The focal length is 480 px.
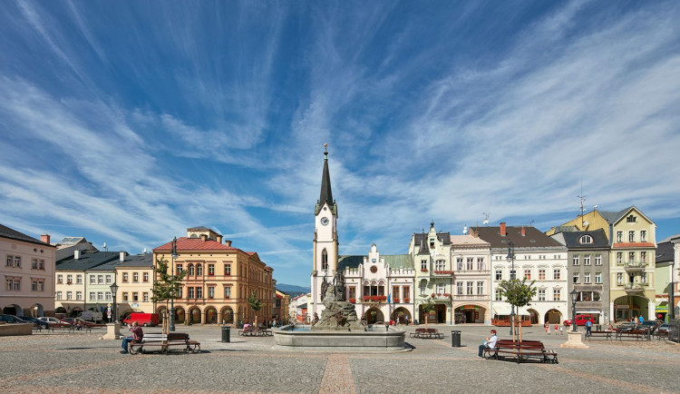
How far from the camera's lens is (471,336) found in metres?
37.1

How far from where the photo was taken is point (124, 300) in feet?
202

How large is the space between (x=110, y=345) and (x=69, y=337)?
29.5 ft

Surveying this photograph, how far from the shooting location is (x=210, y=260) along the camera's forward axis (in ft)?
194

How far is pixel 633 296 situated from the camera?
190 ft

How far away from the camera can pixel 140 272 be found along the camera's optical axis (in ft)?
205

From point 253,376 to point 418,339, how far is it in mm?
19588

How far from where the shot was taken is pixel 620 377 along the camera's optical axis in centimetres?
1648

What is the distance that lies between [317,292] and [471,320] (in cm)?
1957

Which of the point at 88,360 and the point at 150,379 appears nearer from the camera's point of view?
the point at 150,379

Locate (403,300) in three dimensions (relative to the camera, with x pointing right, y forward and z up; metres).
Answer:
(8.03, 60.59, -12.93)

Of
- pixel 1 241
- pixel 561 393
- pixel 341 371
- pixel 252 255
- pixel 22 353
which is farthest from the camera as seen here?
pixel 252 255

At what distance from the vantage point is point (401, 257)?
214 feet

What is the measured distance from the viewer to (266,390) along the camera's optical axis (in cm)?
1330

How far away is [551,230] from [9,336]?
209ft

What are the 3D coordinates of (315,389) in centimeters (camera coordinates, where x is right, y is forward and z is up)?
(-68, 1363, -542)

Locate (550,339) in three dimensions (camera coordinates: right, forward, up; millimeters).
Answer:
(14953, 34219, -10065)

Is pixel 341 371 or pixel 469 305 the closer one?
pixel 341 371

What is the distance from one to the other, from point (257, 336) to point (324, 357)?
16.0 metres

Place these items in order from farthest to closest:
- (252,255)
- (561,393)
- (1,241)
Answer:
(252,255), (1,241), (561,393)

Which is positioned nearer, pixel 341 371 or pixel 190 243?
pixel 341 371

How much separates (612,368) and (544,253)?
140 ft

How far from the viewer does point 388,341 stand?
23.4 m
